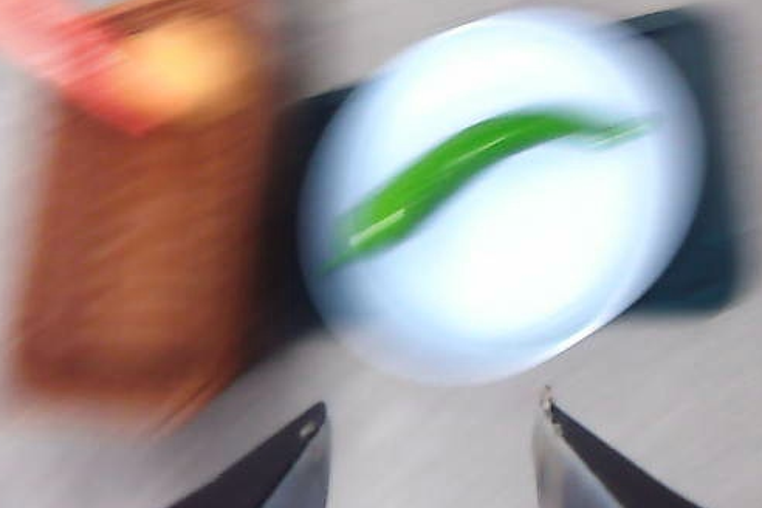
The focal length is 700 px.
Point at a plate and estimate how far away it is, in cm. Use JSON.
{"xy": [609, 290], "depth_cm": 34.1}
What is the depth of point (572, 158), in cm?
36.8
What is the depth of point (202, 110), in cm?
47.7
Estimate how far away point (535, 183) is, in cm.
37.5
